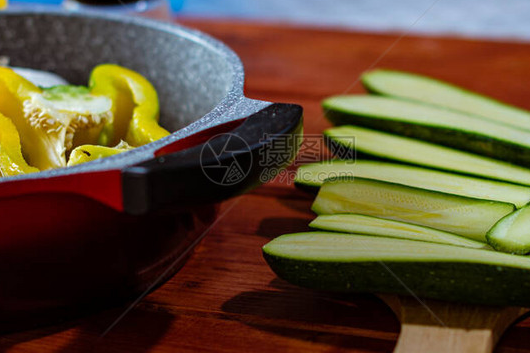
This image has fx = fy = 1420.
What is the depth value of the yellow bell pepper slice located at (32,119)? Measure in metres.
0.767
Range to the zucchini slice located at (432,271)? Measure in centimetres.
69.8
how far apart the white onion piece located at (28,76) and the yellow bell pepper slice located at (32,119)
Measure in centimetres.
10.7
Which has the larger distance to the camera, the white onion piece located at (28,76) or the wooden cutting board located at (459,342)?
white onion piece
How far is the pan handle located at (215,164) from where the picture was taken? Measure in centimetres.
63.4
